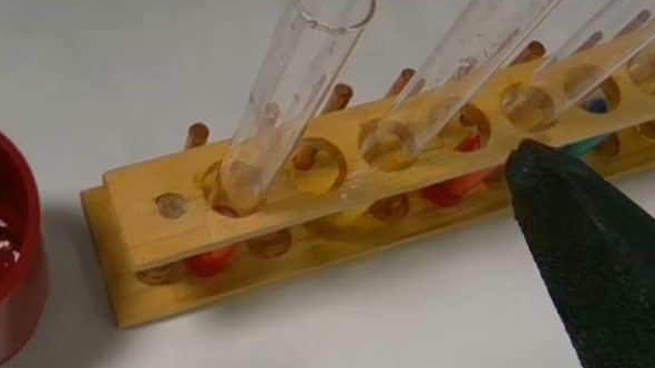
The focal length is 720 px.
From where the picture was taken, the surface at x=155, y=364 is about 29.6 cm away.
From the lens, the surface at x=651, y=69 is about 30.5 cm away.
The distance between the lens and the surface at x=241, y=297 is 31.9 cm.
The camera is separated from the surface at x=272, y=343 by 31.4 cm.
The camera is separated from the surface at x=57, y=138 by 32.6 cm.
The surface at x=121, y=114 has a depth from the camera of 34.0 cm.
